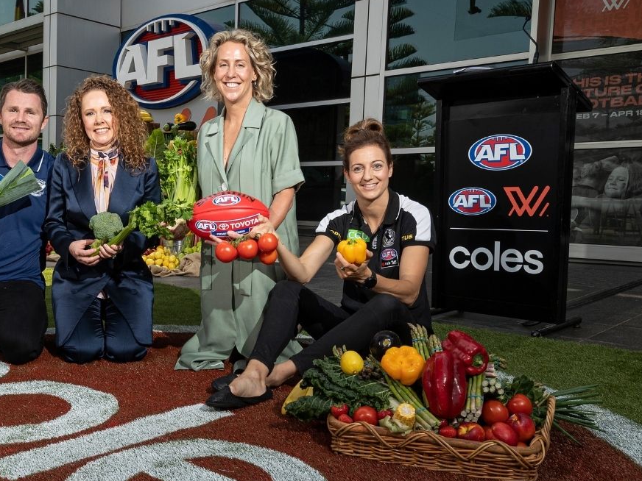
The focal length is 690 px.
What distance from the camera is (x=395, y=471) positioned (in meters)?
2.55

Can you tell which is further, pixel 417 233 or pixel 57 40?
pixel 57 40

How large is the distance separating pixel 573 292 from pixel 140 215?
4800mm

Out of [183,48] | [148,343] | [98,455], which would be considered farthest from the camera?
[183,48]

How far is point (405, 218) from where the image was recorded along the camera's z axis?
3.62 metres

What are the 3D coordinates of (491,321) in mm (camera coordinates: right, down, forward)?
(1306, 656, 5831)

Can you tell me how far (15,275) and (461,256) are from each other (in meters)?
3.43

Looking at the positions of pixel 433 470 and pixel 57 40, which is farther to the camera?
pixel 57 40

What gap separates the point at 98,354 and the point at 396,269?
177cm

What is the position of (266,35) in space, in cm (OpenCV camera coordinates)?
(-105, -376, 1295)

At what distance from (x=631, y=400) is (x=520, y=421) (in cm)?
125

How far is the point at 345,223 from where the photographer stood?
3711mm

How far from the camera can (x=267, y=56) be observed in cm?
389

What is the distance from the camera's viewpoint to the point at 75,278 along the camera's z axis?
3.89 m

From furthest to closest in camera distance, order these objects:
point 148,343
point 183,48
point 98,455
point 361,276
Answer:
1. point 183,48
2. point 148,343
3. point 361,276
4. point 98,455

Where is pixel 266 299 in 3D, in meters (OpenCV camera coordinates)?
(-0.30, 0.32, 3.76)

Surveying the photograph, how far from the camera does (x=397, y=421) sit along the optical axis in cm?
262

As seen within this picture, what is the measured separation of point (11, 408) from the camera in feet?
9.68

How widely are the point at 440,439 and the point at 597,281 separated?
19.0 feet

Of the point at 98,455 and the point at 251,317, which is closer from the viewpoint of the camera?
the point at 98,455

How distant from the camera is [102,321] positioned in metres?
4.02

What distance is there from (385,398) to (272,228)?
43.8 inches

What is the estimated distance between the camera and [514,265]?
5.50 m
